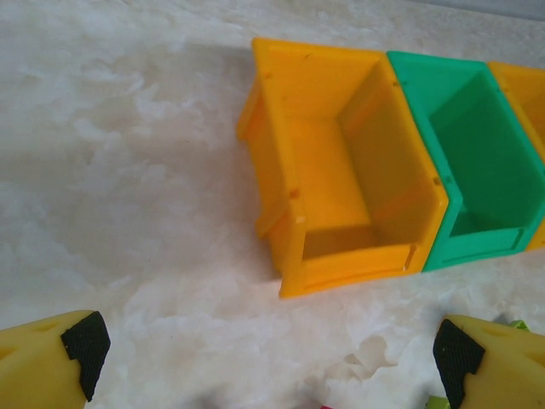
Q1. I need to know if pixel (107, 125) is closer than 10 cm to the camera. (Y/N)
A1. N.

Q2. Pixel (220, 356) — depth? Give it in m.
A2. 0.225 m.

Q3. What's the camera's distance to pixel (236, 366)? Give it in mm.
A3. 226 mm.

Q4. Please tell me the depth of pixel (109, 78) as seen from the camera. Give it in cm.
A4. 28.2 cm.

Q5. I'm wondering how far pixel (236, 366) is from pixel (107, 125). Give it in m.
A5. 0.207 m.

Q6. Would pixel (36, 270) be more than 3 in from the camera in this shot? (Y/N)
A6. Y.

